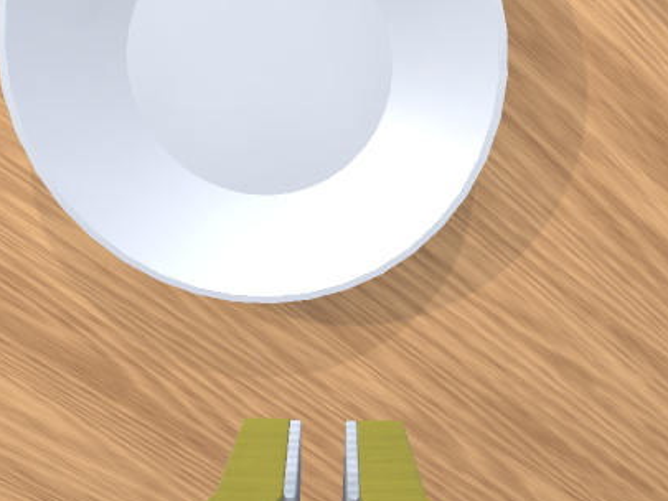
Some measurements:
Q: is the spot at x=591, y=350 further away than 390 mm from cam
A: No
Q: Along the viewing direction, how far away is the plate at x=254, y=107?
A: Roughly 257 mm.
Q: Say the depth of the spot at x=230, y=172.
A: Roughly 267 mm.
Q: Camera distance of the spot at x=150, y=373?
A: The spot at x=150, y=373 sits about 312 mm away.
